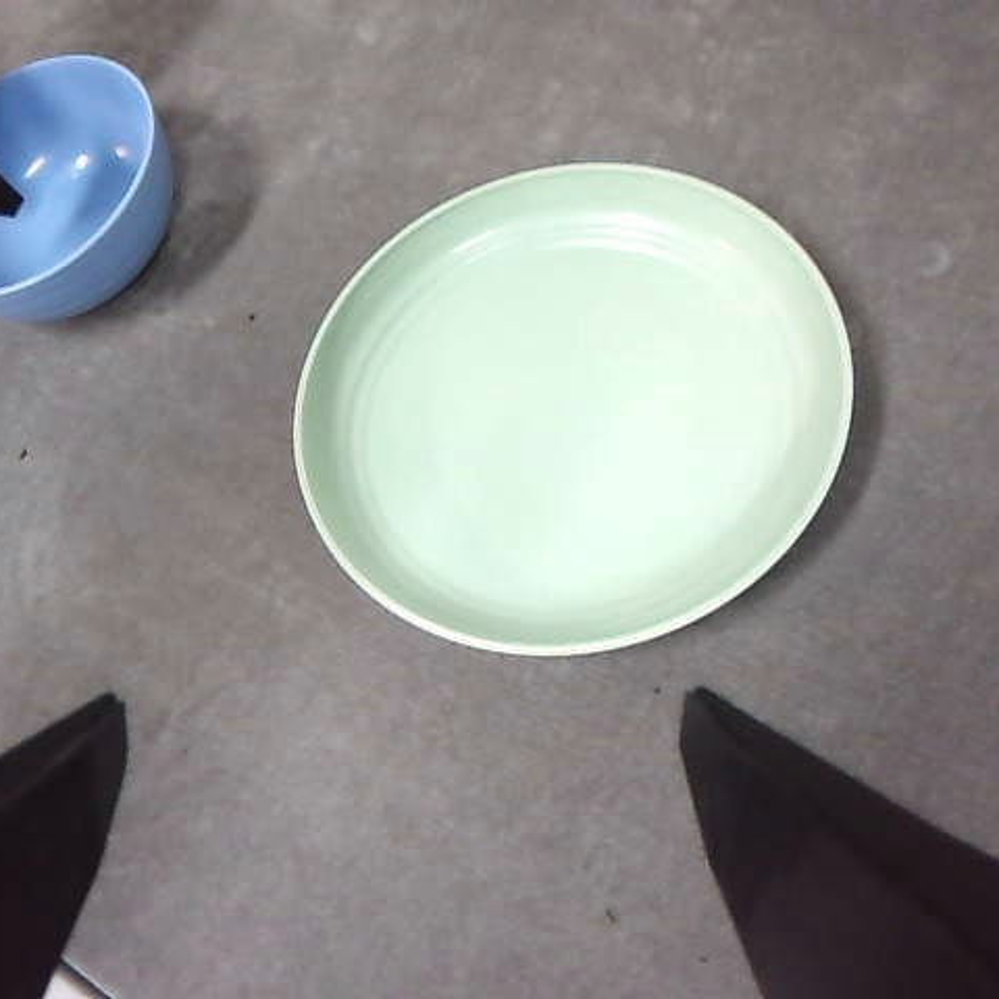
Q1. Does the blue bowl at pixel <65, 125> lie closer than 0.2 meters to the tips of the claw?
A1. no

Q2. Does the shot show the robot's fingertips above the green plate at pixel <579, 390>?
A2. no

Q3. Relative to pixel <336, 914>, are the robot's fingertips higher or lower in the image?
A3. higher

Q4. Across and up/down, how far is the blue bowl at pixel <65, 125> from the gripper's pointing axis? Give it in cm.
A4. 17.1 centimeters left / 7.5 centimeters up

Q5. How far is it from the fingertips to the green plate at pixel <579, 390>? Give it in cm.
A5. 25.7 centimeters

